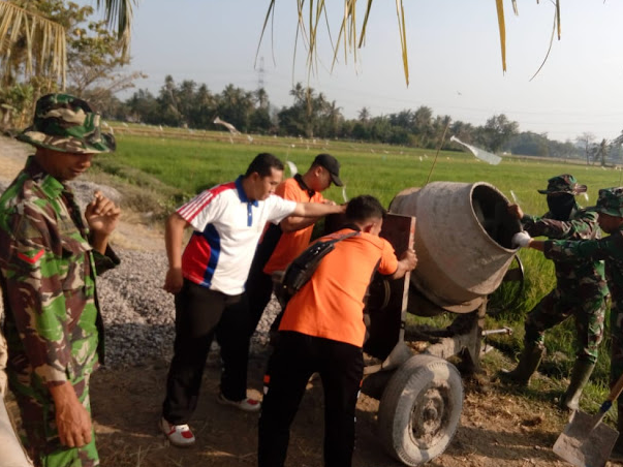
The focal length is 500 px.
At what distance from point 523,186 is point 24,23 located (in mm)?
18805

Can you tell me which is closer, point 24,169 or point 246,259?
point 24,169

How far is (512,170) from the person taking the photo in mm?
31248

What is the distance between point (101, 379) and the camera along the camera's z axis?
3.91m

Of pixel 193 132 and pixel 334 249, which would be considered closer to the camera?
pixel 334 249

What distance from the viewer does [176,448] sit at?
10.5ft

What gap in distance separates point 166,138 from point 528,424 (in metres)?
36.3

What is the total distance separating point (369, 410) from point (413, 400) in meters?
0.89

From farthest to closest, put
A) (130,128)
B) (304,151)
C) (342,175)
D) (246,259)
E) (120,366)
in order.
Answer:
(130,128) > (304,151) > (342,175) > (120,366) > (246,259)

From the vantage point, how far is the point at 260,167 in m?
3.07

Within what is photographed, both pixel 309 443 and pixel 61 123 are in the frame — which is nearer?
pixel 61 123

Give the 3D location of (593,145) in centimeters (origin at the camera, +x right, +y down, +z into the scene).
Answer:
(2186, -685, 3836)

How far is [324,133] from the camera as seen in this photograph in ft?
234

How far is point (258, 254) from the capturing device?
4132 millimetres

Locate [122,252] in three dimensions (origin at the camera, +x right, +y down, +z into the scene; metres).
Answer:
(-2.88, 0.29, 7.57)

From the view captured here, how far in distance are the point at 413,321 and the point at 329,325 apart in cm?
346

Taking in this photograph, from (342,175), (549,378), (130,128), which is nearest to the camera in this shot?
(549,378)

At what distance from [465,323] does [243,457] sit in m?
2.09

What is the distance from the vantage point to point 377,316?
357 cm

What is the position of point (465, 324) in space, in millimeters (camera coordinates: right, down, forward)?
(1293, 767, 4169)

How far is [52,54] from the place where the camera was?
5.48 meters

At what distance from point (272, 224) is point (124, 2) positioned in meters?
2.75

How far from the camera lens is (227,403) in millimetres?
3749
